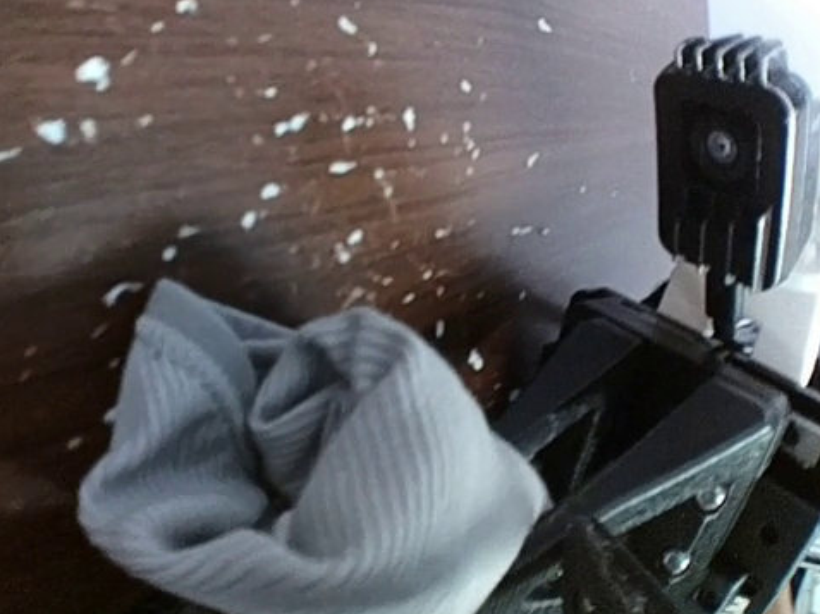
range to the roll = 6.6 cm
side shift to align with the roll = left 1.0 cm
Up/down to aim the fingers at the roll (camera frame) = up
